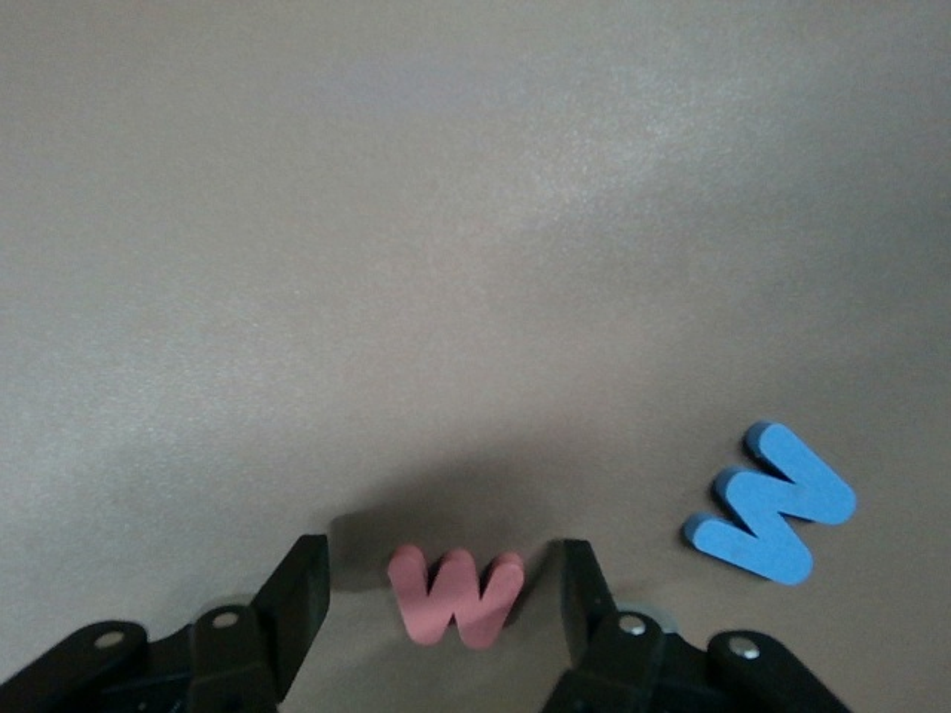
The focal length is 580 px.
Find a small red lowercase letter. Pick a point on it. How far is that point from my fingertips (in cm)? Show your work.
Where the fingertips would meet: at (443, 580), depth ≈ 16.4 cm
Small red lowercase letter: at (453, 593), depth ≈ 15.0 cm
Ahead = object depth - fingertip depth = 15.0 - 16.4 = -1.4 cm
Right of the fingertips ≈ 0.4 cm
Down from the fingertips ≈ -0.2 cm
Distance = √(ahead² + right² + down²) = √((-1.4)² + 0.4² + (-0.2)²) = 1.5 cm
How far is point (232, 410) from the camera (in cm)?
15.6
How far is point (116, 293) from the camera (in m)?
0.154
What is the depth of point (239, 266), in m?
0.153
